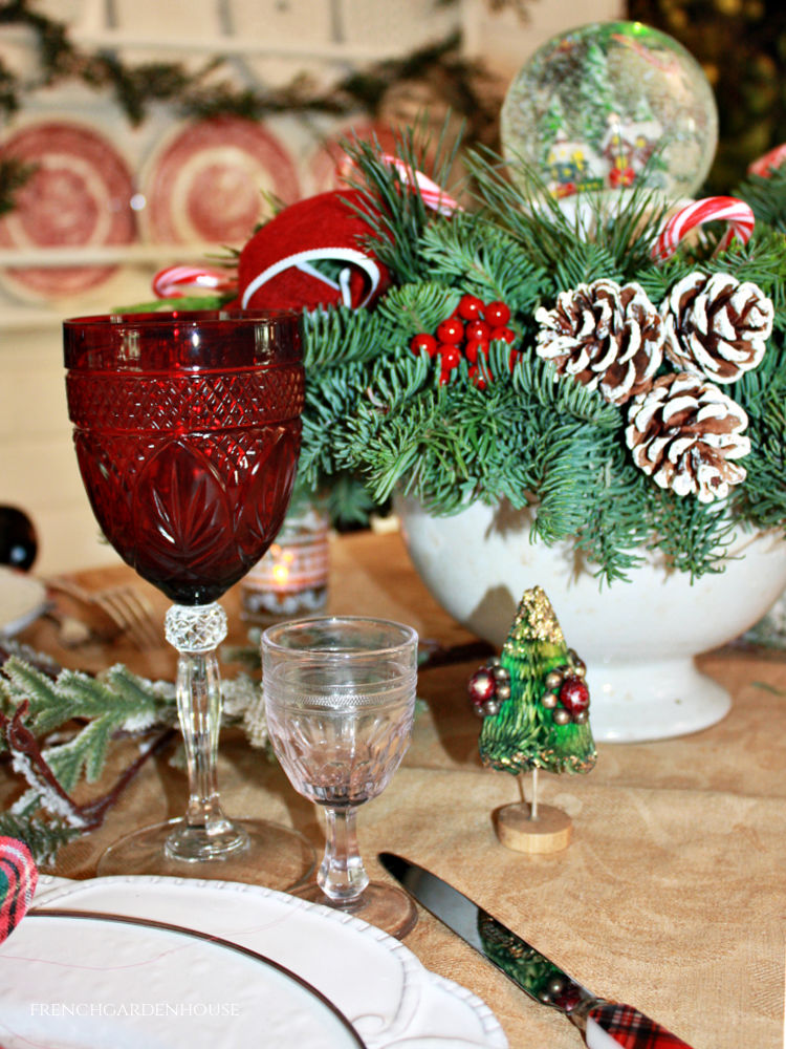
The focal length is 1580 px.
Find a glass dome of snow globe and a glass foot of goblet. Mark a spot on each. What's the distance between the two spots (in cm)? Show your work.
Glass dome of snow globe: pixel (611, 114), depth ≈ 72.4 cm
Glass foot of goblet: pixel (225, 861), depth ≈ 59.4 cm
Offset across the image ≈ 35.4 cm
Depth offset = 72.4 − 59.4 = 13.0 cm
Straight-line distance = √(offset across the image² + depth offset²) = √(35.4² + 13.0²) = 37.7 cm
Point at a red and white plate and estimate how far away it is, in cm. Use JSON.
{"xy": [215, 182], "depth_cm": 224.2}
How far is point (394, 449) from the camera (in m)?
0.61
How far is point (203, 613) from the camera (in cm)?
60.1
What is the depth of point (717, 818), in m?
0.62
